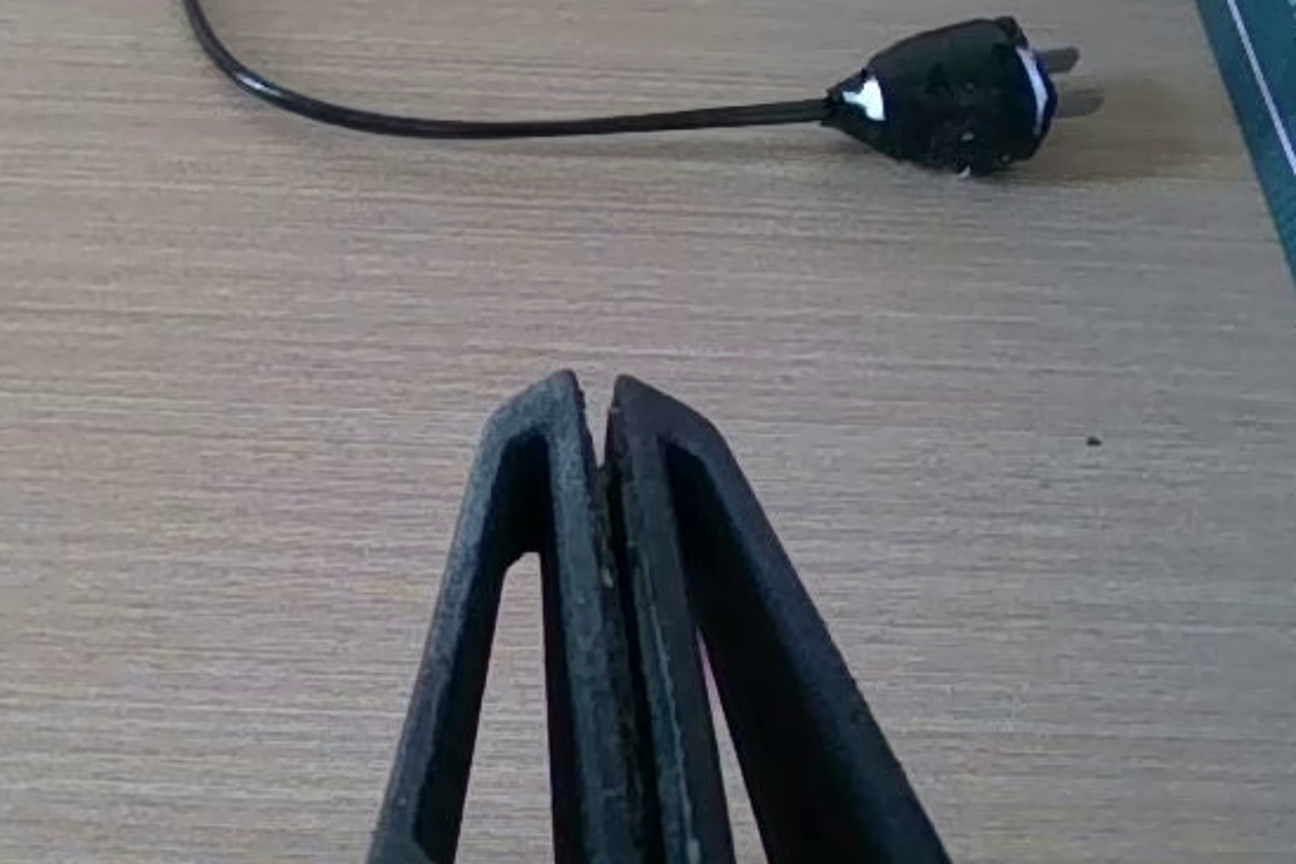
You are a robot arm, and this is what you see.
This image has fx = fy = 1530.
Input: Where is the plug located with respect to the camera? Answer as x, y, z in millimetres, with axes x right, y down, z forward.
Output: [105, -82, 332]
